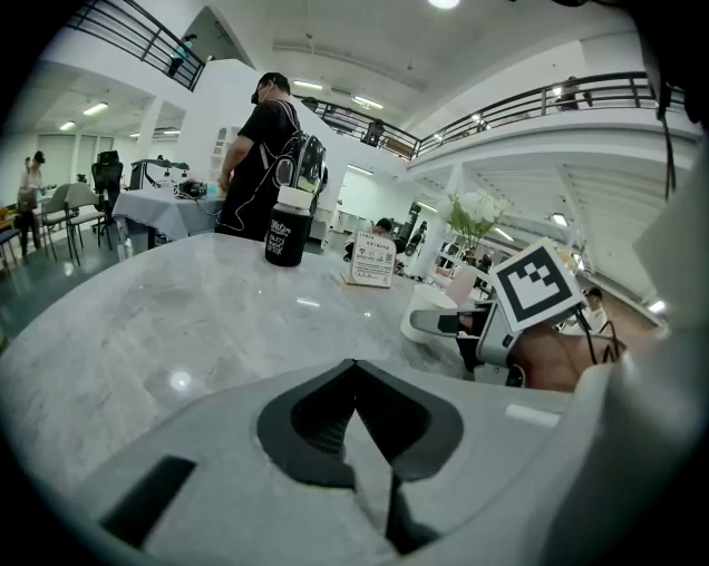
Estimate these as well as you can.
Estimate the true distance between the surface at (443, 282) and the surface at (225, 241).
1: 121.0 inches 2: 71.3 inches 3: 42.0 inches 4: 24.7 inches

1

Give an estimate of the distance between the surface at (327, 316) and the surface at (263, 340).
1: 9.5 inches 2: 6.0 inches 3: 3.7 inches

3

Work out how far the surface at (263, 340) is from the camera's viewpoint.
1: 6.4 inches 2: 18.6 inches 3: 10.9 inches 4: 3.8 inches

1

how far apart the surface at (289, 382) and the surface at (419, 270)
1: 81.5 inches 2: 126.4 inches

2

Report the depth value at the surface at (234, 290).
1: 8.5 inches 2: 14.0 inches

1

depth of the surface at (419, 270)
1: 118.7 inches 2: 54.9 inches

1

